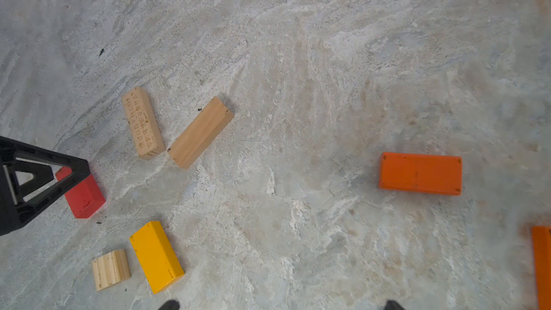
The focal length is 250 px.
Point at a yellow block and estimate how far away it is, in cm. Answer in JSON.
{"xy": [149, 240], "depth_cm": 24.7}
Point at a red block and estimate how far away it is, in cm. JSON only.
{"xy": [83, 196], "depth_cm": 26.9}
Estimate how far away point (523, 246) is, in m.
0.200
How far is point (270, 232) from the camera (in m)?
0.240
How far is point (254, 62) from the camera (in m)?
0.273
